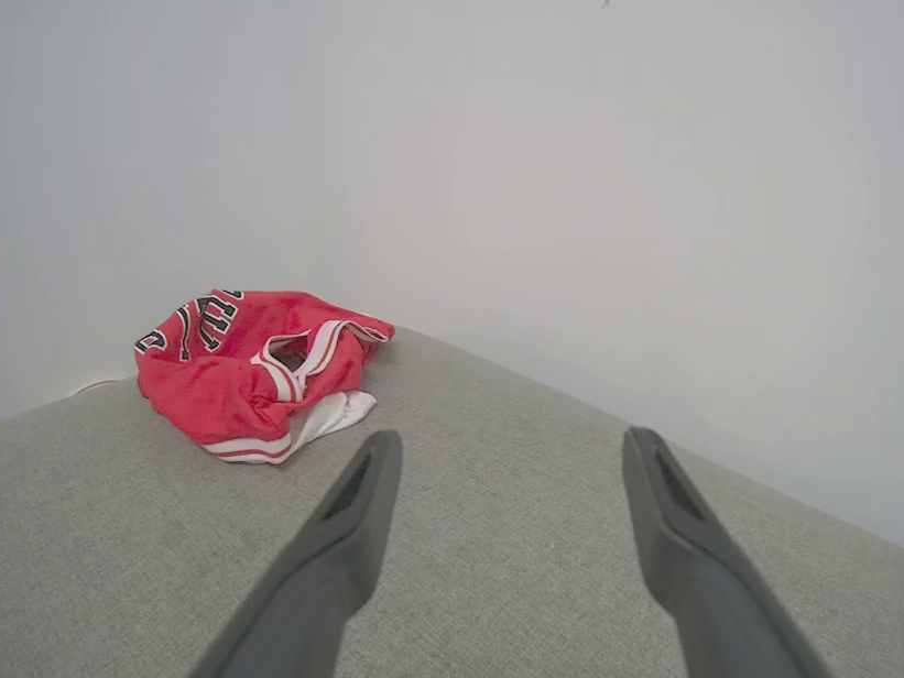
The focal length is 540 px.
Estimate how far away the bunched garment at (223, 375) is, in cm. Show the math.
Physical size ≈ 16.7 cm
Opposite edges: (137, 373), (360, 380)
Size in the image = sqrt((360 - 137)^2 + (380 - 373)^2) = 223 px
Distance = focal length * physical size / size in the image = 540 * 16.7 / 223 = 40.4 cm
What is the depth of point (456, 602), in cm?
29.1
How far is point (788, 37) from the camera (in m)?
0.43
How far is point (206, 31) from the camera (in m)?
0.82
